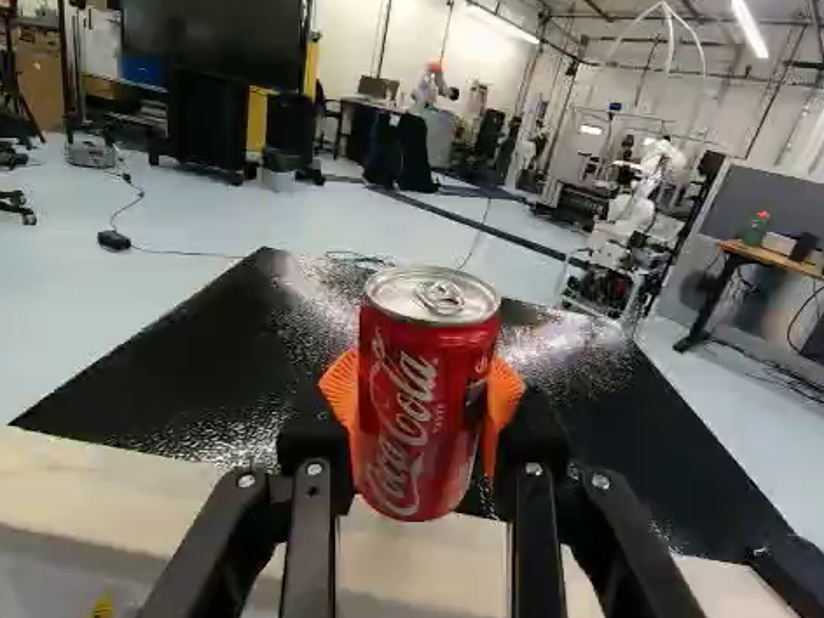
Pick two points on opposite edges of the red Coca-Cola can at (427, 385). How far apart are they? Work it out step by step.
Real size ≈ 12.2 cm
Endpoints: (422, 518), (432, 267)
Apparent size = √((432 - 422)² + (518 - 267)²) = 251 px
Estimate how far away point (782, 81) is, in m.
6.184
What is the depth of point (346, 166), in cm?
646.6
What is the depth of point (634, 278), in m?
2.676
